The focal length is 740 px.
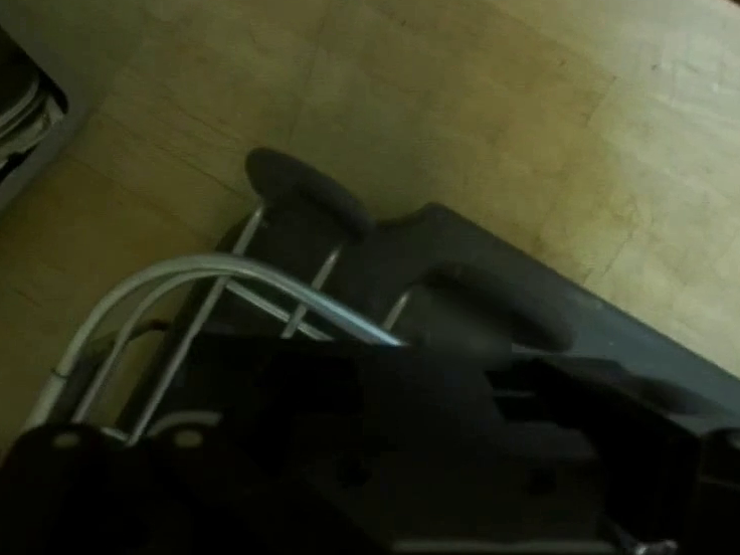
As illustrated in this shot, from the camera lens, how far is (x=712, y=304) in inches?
12.72

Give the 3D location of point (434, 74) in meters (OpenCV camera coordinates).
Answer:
(0.025, -0.083, 0.311)

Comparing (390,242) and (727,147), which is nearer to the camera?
(390,242)

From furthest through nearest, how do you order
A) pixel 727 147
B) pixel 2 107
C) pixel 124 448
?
pixel 727 147 > pixel 2 107 > pixel 124 448

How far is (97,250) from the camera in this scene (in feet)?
1.036

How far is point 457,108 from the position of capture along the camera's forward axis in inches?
12.31

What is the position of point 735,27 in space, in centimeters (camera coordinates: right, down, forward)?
(14.0, -9.7, 31.1)

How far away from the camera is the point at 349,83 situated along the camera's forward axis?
12.23 inches

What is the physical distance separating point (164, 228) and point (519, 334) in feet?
0.509

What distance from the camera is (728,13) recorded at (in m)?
0.311

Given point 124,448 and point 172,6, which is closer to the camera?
point 124,448

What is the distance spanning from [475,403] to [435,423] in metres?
0.012

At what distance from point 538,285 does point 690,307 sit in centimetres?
6.9

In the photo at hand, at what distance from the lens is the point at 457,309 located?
0.299 meters

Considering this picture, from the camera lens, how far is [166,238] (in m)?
0.316

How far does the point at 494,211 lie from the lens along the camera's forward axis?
12.51 inches

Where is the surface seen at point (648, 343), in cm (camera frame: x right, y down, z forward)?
(10.7, 2.6, 30.4)

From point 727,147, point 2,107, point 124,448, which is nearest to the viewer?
point 124,448

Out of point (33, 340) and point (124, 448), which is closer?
point (124, 448)

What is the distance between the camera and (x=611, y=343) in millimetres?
303

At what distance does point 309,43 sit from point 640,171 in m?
0.144

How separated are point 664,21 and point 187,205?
20.5cm
